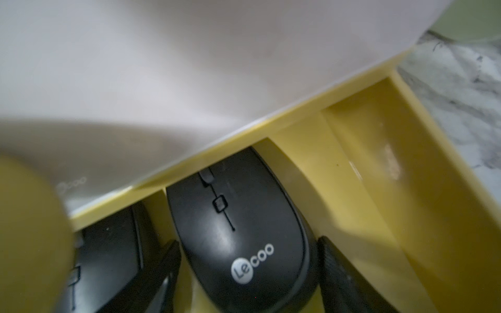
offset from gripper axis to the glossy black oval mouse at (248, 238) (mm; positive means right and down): +1, -16
